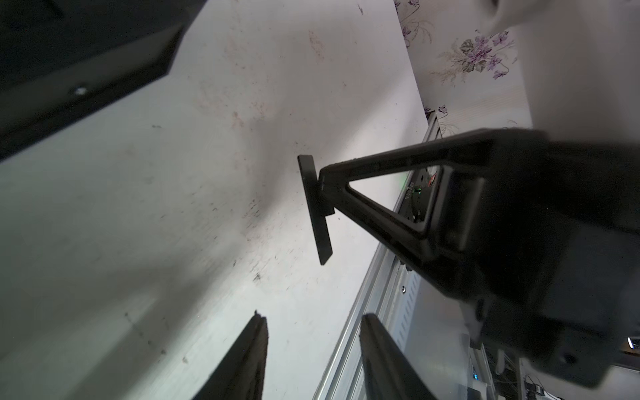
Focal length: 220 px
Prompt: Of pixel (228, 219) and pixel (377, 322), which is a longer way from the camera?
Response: pixel (228, 219)

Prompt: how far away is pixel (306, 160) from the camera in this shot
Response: approximately 12.1 centimetres

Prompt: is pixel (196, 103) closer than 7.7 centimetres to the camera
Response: no

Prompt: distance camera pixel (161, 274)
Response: approximately 10.9 centimetres

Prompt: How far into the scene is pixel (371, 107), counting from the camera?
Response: approximately 30.1 centimetres

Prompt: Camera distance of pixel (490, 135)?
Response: approximately 7.9 centimetres

